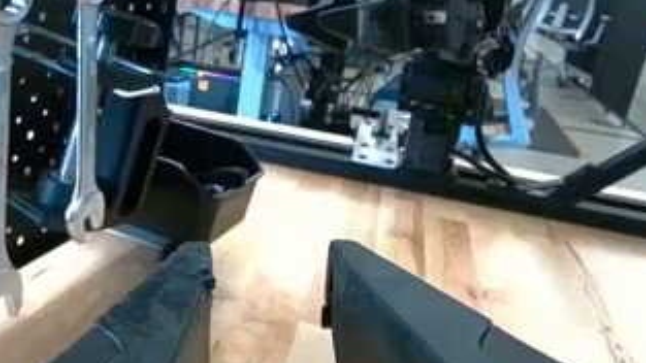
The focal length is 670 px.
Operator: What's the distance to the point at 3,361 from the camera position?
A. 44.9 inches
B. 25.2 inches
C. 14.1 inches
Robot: C
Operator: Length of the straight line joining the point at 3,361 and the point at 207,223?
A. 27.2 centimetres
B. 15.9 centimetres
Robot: B
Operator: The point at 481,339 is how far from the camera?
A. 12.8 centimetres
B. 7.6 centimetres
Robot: B
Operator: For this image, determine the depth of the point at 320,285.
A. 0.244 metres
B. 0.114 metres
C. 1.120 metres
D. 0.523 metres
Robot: D
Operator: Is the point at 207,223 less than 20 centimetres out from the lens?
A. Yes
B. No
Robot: B
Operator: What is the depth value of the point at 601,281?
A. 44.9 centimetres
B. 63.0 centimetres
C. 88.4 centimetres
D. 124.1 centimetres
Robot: B
